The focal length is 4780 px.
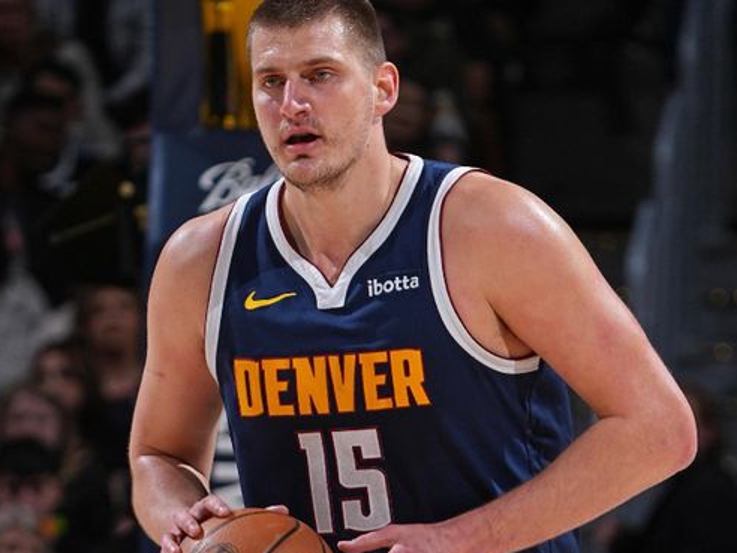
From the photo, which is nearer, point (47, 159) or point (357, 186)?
point (357, 186)

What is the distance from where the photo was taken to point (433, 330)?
348 inches

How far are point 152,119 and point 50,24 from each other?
33.9 feet

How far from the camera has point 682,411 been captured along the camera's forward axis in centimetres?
876

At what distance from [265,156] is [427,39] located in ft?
23.6

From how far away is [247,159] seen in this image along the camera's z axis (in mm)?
13188

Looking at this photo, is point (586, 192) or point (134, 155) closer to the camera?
point (134, 155)

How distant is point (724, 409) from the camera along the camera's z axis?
2182 centimetres

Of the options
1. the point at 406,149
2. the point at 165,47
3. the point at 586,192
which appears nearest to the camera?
the point at 165,47

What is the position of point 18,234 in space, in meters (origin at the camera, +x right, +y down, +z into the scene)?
(-1.56, -0.19, 21.33)

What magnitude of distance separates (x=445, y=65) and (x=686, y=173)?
2.65 meters

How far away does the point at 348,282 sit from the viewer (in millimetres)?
9008

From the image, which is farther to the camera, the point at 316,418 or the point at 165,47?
the point at 165,47

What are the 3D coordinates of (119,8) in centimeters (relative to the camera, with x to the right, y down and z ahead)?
(-122, -131, 2336)

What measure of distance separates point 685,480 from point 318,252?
9.36 m

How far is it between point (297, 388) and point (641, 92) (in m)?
15.7

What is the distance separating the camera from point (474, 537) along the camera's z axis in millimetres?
8517

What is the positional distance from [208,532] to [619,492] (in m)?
0.75

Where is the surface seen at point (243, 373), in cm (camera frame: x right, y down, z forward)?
(-24, 18, 907)

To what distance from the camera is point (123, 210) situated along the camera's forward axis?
13.7m

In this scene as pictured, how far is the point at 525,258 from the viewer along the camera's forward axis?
28.7 ft

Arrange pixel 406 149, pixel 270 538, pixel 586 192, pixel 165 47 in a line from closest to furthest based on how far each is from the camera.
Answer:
pixel 270 538 < pixel 165 47 < pixel 406 149 < pixel 586 192

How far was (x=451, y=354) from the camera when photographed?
8852 mm
